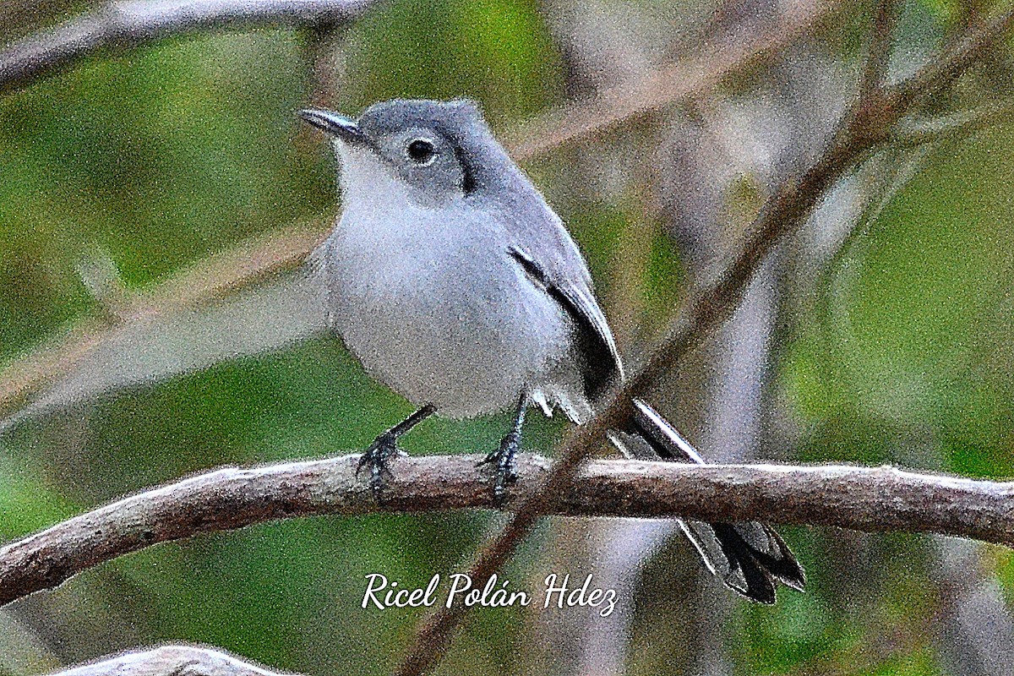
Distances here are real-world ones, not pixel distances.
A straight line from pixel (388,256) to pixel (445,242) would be 1cm long.
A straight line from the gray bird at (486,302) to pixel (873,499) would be 6cm long.
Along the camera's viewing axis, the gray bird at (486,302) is 29cm out.
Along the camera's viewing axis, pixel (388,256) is 29cm out.
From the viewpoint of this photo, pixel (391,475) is 28cm away.
